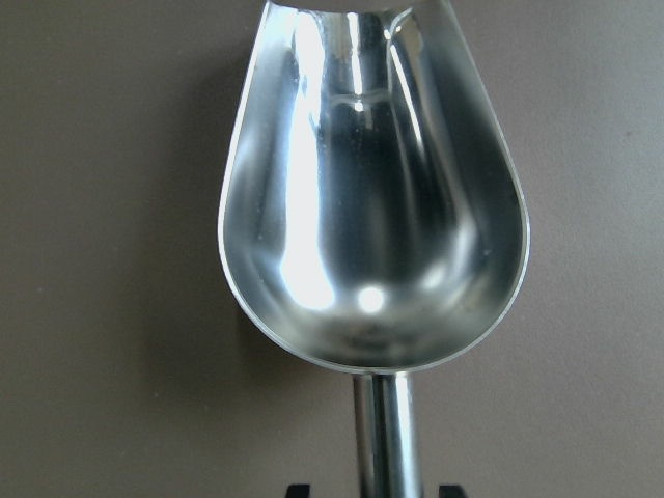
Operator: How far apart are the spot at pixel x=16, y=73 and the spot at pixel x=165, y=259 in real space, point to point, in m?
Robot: approx 0.097 meters
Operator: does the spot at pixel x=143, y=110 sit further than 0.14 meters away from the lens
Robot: Yes.
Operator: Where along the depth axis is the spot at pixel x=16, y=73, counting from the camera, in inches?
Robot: Somewhere near 7.5 inches.
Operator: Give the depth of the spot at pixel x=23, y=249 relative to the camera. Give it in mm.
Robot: 183 millimeters.
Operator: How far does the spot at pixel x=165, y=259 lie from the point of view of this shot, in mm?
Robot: 184 millimeters, roughly.
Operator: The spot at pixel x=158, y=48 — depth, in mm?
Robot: Approximately 193 millimeters.
